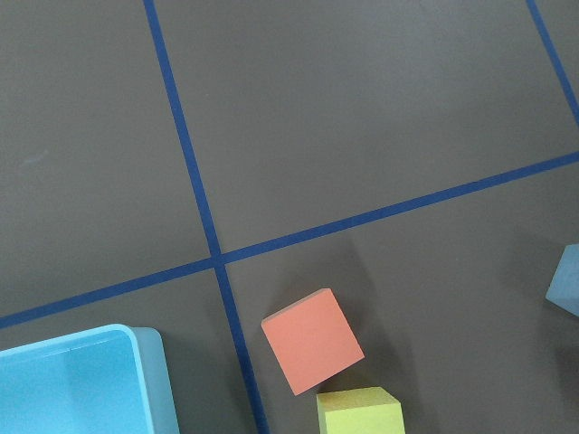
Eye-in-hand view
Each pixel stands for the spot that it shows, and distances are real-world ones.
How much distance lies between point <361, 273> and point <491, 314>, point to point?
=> Best guess: 131 mm.
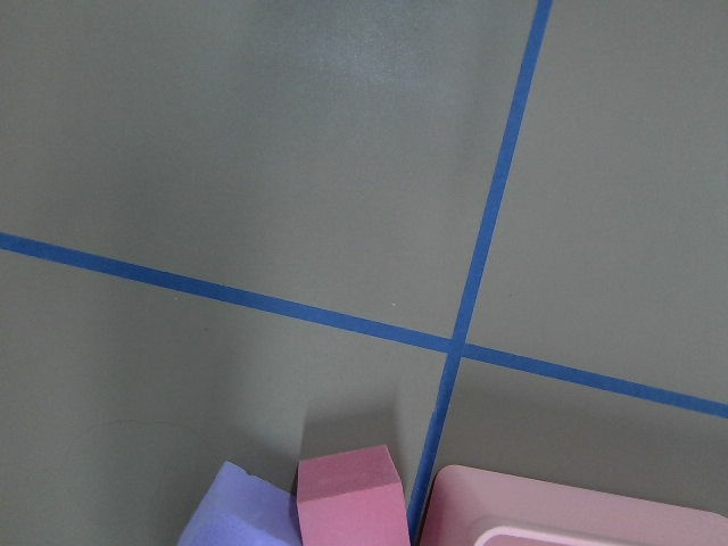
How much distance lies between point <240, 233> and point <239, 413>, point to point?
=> Best guess: 116 mm.
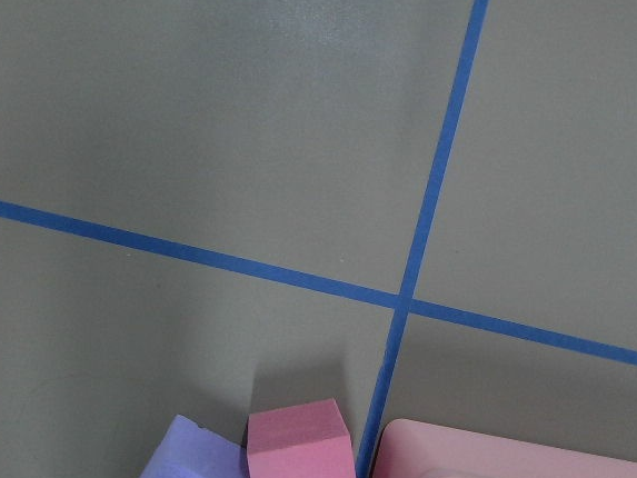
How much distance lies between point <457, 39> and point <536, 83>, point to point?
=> Best guess: 64 mm.
